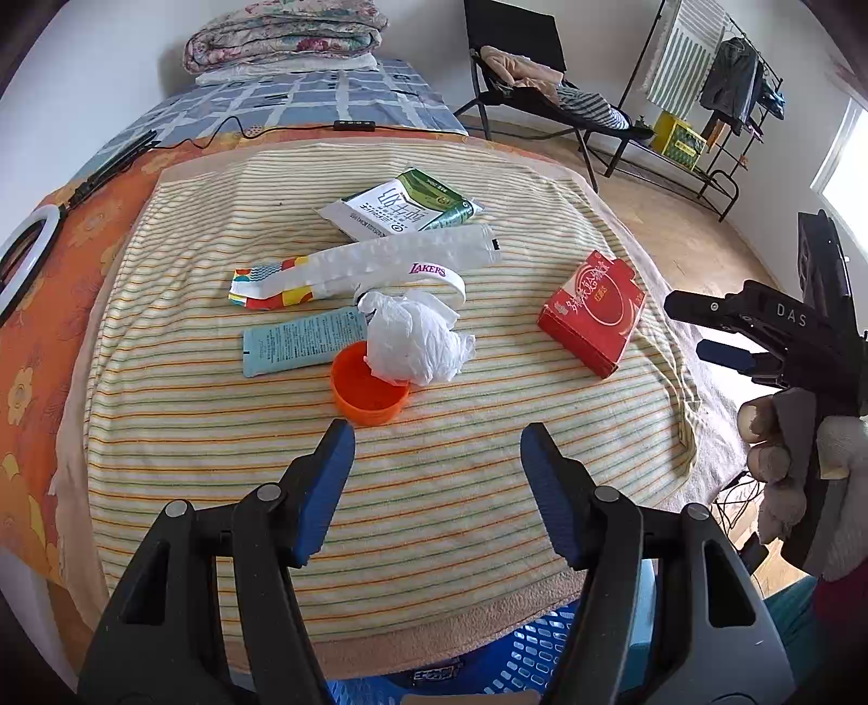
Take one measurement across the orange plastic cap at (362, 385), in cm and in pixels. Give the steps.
Physical size ≈ 4.8 cm
Opposite edges: (335, 358), (393, 417)
Apparent size = √((393 - 335)² + (417 - 358)²) = 83 px
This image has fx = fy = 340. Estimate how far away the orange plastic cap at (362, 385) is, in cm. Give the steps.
Distance from the camera = focal length × physical size / apparent size = 340 × 4.8 / 83 = 19.7 cm
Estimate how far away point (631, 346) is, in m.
0.28
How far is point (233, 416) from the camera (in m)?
0.17
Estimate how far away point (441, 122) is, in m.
0.60
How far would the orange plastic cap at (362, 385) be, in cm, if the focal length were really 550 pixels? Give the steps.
Distance from the camera = focal length × physical size / apparent size = 550 × 4.8 / 83 = 31.8 cm
